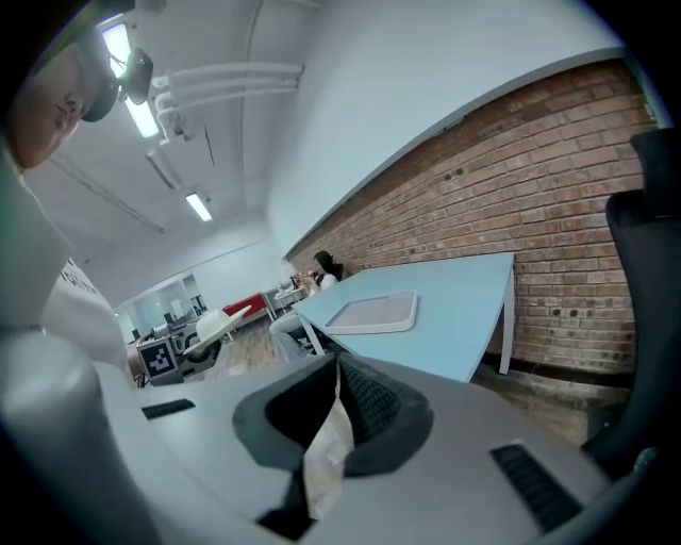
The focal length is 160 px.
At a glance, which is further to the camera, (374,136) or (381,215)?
(381,215)

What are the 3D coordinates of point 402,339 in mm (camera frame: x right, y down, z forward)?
(161, 168, 379)

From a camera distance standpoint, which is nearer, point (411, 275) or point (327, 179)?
point (411, 275)

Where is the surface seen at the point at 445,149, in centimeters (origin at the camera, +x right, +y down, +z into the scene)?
(53.5, -62.9, 60.7)

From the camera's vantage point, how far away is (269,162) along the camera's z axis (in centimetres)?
229.4

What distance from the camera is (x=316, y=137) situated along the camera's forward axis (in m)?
1.160

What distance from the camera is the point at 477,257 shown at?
2.204ft

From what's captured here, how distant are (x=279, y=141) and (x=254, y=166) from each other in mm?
979

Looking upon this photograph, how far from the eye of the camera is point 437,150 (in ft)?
2.102

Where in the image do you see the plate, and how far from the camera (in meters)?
(372,312), 0.561 meters

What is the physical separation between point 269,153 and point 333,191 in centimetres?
186.4

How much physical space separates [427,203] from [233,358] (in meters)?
3.285

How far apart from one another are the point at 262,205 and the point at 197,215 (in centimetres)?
171.8

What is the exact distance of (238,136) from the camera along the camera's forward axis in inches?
63.70

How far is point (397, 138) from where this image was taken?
0.672 m

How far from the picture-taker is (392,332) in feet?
1.389

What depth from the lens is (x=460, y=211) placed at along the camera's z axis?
690 mm

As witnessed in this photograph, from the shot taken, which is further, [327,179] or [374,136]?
[327,179]
